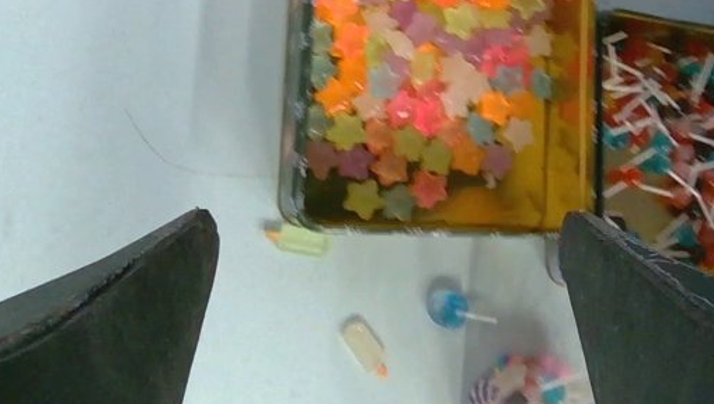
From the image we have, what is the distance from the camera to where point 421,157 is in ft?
1.151

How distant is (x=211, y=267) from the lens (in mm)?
149

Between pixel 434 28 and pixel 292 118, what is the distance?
0.108 m

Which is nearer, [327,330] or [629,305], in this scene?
[629,305]

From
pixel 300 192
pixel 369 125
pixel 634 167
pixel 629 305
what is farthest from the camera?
pixel 634 167

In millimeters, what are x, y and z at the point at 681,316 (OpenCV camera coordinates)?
(47, 17, 86)

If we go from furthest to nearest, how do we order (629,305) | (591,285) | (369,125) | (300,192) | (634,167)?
1. (634,167)
2. (369,125)
3. (300,192)
4. (591,285)
5. (629,305)

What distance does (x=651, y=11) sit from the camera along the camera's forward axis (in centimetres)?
41.6

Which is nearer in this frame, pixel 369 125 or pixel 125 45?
pixel 125 45

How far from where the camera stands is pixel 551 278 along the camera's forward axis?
0.388m

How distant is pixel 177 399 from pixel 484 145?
0.271 metres

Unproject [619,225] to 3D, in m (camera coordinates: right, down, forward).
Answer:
(0.174, 0.015, 0.391)

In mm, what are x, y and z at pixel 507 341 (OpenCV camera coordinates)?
(94, 87, 379)

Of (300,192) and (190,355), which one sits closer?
(190,355)

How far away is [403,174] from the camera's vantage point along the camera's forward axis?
1.142 ft

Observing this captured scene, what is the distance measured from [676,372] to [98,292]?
0.290 feet

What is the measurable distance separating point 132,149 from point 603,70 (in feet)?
0.944

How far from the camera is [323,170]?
1.101 feet

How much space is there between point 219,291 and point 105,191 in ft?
0.252

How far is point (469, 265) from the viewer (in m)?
0.371

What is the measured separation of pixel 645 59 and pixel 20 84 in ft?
1.222

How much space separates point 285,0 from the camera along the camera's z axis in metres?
0.337

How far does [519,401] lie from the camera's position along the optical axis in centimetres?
34.5
